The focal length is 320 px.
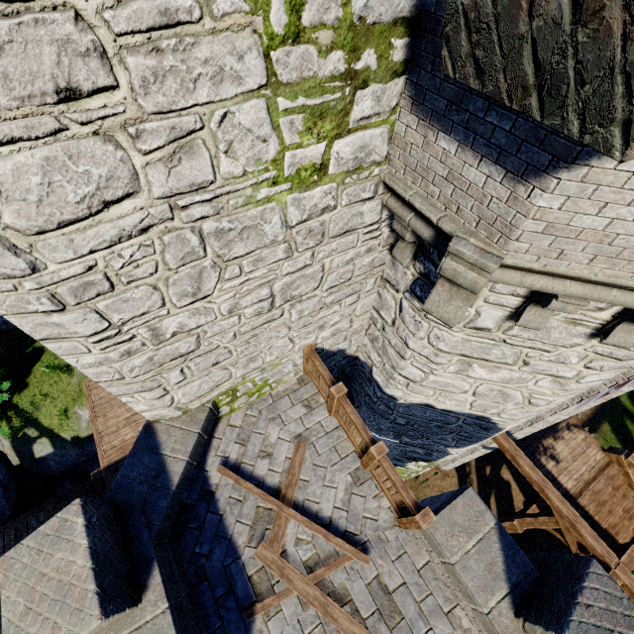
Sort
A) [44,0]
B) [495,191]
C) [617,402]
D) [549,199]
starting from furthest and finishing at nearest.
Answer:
[617,402]
[495,191]
[549,199]
[44,0]

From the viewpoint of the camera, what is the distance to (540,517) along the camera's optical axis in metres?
10.7

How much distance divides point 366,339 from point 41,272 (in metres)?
5.99

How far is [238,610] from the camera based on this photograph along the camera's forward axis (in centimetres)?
491

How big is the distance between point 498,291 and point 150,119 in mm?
4053

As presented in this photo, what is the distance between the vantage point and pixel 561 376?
521cm

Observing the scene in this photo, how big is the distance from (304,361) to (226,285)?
10.3 feet

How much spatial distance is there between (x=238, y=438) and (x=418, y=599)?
4.01 meters

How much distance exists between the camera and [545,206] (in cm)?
253

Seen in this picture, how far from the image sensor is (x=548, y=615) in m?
3.72

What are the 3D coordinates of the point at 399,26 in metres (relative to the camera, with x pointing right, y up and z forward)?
(0.68, 2.40, 2.61)

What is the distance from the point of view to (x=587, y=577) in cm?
393

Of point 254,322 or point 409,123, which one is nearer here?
point 409,123

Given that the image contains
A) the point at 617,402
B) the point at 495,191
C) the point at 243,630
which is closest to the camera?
the point at 495,191

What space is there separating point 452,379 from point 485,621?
11.4 feet

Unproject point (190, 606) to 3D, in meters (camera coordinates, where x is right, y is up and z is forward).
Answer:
(-1.88, -4.32, 4.73)

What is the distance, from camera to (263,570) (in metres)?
5.20

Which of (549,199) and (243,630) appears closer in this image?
(549,199)

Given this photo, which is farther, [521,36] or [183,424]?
[183,424]

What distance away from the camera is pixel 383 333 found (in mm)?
6539

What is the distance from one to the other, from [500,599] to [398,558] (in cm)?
154

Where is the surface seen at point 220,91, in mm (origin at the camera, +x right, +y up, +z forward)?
(-691, 1613, 2270)

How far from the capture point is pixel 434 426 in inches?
329
